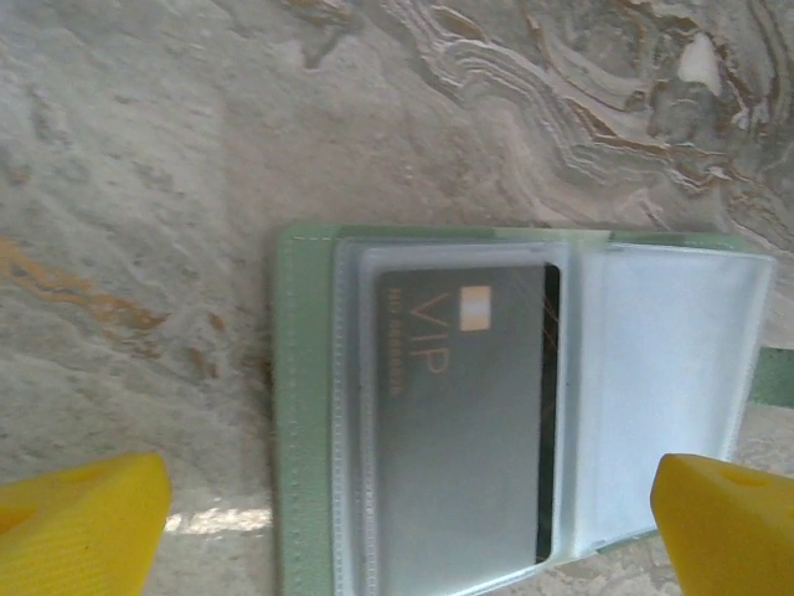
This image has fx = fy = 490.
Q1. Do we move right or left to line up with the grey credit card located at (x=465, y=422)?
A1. right

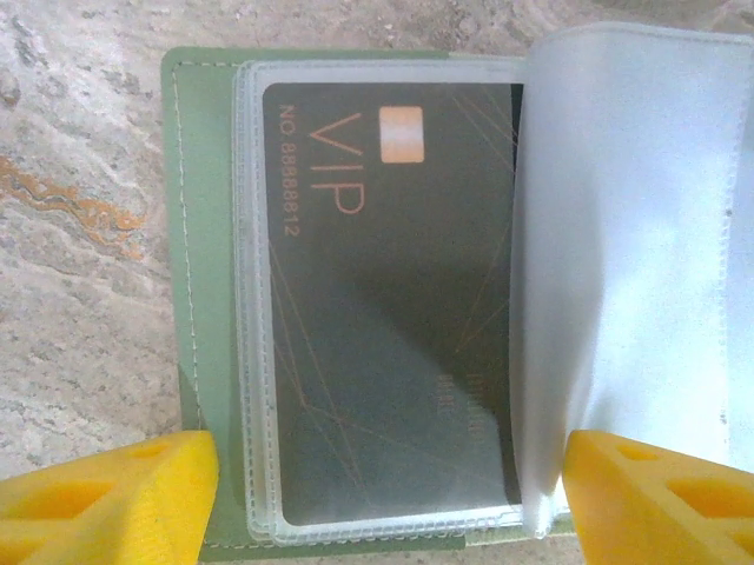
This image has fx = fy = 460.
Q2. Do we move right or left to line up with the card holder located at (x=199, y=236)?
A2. left

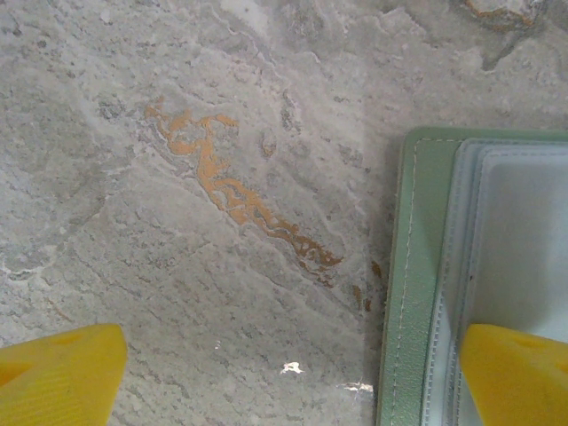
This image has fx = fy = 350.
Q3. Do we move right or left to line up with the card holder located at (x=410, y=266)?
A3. right

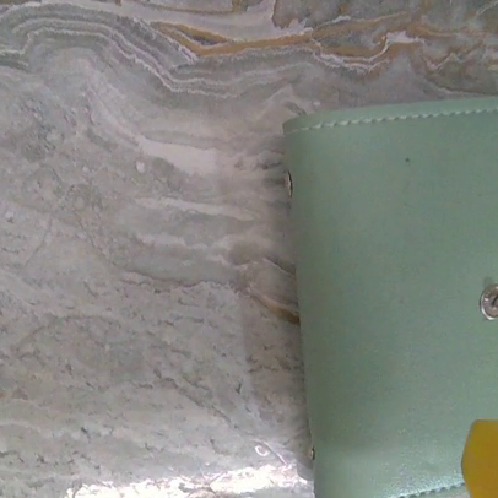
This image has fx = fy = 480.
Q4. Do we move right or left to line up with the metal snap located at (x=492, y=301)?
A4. right

